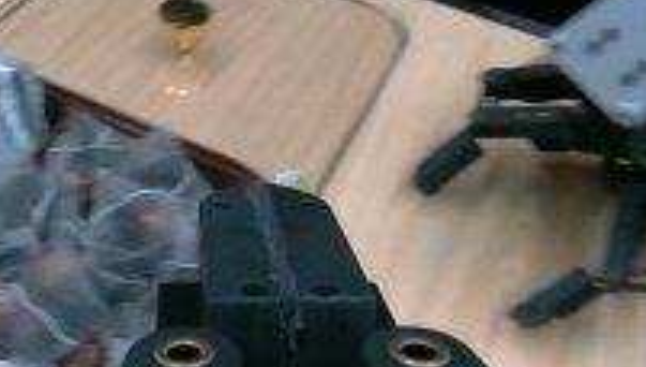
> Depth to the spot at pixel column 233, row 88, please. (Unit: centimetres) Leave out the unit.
44.1
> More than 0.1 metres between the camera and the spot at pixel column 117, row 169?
yes
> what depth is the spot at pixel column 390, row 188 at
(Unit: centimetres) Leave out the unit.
41.1
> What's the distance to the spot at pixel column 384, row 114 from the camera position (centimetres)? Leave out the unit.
45.1
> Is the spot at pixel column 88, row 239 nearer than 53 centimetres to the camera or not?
yes
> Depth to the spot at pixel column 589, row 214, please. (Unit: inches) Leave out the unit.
16.7
